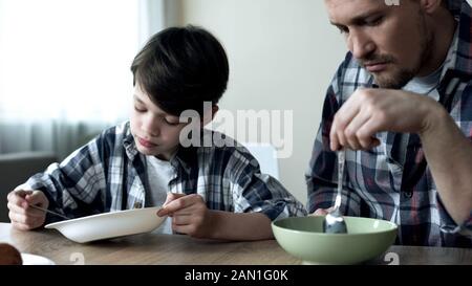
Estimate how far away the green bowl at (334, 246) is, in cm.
84.5
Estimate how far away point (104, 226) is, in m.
1.042
